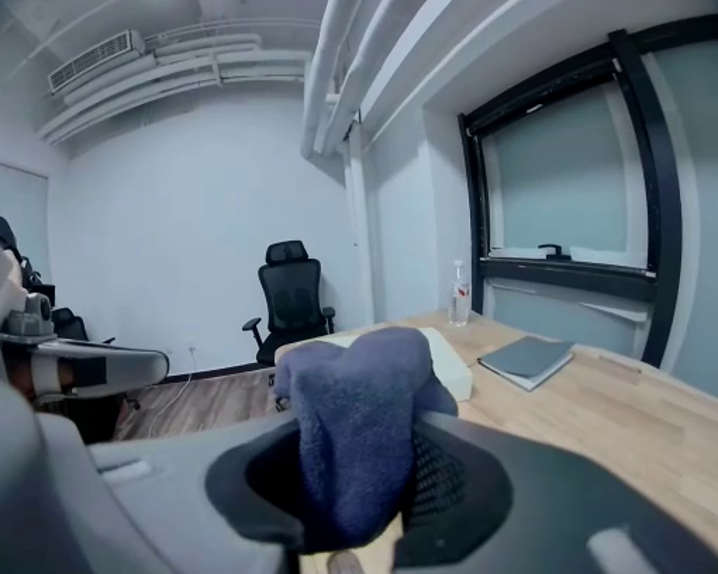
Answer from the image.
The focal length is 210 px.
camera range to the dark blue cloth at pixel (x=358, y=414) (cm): 6.1
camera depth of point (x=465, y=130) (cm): 100.9
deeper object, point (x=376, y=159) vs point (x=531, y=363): point (x=376, y=159)
